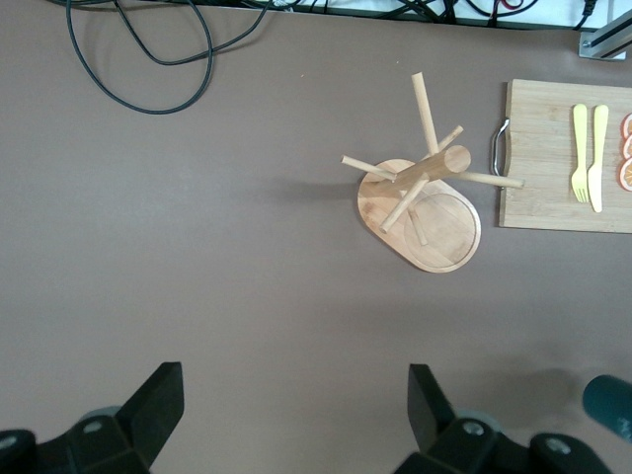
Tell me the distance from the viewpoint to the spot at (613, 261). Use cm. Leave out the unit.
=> 65.4
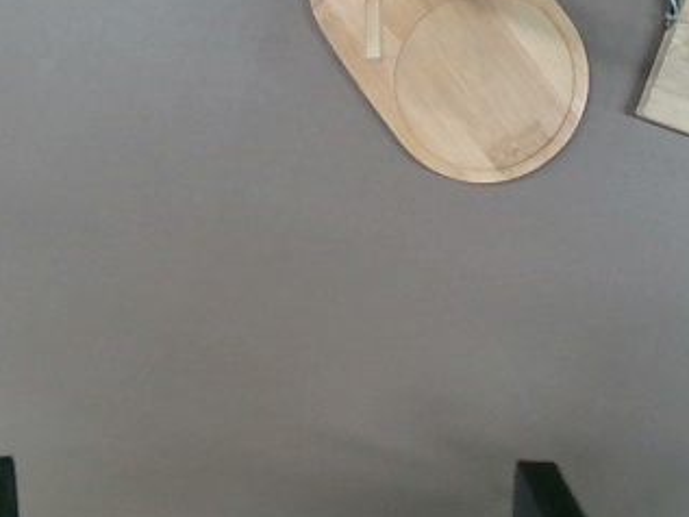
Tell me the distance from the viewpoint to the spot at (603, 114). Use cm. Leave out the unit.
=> 57.0
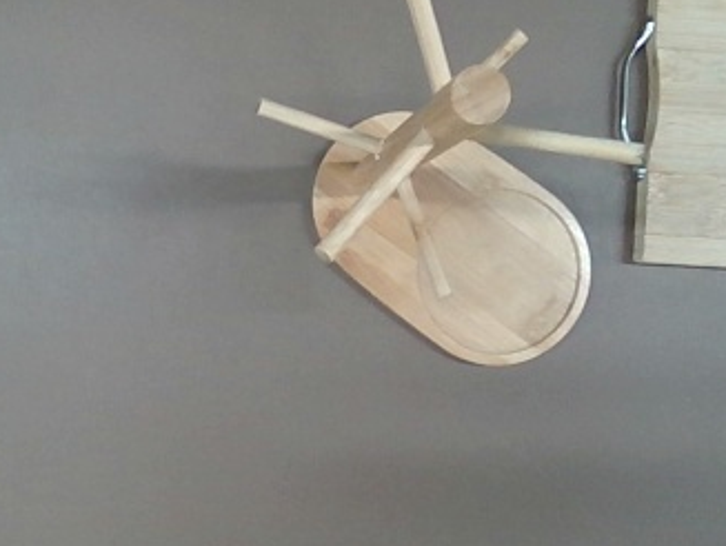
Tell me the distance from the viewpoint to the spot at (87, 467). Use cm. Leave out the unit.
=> 60.5
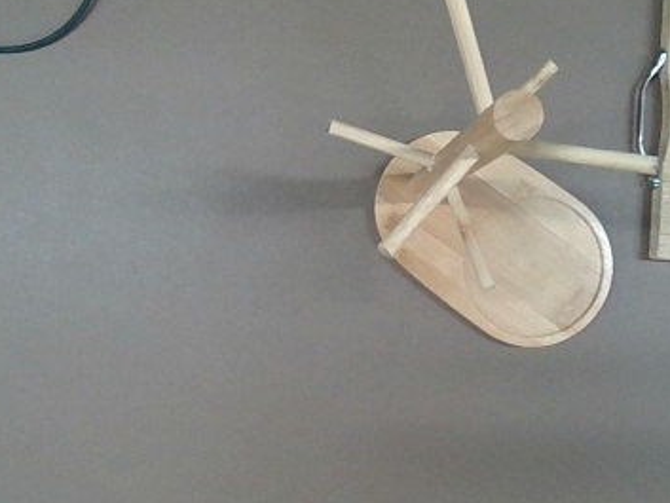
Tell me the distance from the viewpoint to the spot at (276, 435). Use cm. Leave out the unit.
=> 62.7
